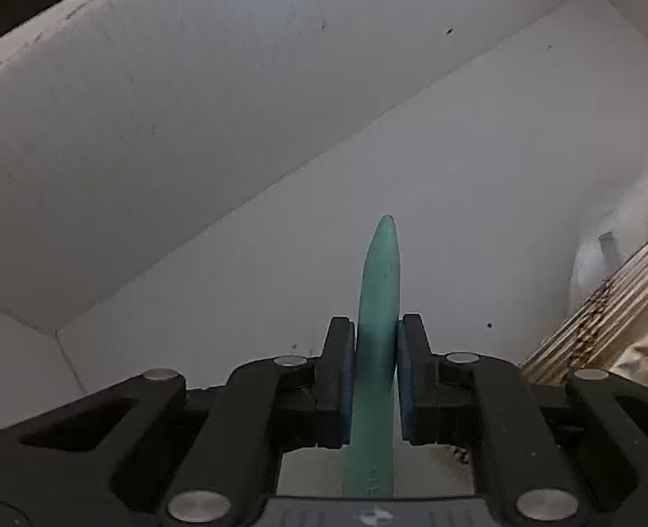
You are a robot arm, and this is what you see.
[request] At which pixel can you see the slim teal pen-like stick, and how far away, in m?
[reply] (381, 280), 0.15 m
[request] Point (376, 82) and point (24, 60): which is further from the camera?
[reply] point (376, 82)
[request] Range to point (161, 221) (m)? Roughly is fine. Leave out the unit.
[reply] 0.18
